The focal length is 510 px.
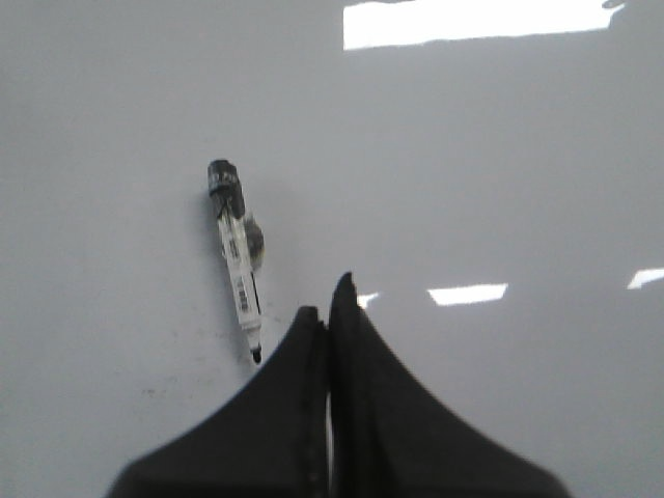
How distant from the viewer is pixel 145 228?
1.180ft

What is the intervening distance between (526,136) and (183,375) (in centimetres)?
30.1

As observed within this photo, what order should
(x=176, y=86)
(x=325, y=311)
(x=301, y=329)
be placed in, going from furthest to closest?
(x=176, y=86)
(x=325, y=311)
(x=301, y=329)

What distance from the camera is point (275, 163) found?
376 millimetres

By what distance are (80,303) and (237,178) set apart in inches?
5.28

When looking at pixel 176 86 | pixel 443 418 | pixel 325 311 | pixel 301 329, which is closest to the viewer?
pixel 443 418

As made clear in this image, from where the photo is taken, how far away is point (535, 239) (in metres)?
0.369

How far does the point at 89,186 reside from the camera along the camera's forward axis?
1.199 ft

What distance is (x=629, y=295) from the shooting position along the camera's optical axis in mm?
362

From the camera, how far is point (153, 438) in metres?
0.326

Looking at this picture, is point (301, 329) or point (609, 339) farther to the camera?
point (609, 339)

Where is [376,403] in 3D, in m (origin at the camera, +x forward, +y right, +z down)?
(0.078, 0.007, 0.027)

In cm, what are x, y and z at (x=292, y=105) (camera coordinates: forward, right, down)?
(38.7, -3.1, -9.2)

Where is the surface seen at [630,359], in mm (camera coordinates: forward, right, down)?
(351, 203, 91)

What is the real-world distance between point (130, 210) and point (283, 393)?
1.035 ft

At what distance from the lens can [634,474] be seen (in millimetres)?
333

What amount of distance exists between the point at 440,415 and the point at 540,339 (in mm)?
308

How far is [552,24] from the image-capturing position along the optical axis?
0.411m

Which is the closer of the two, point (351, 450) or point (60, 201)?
point (351, 450)

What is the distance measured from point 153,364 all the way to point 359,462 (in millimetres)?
295

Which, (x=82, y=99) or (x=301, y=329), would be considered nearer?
(x=301, y=329)

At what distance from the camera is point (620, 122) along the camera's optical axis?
39.4 cm

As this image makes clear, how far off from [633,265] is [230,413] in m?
0.373
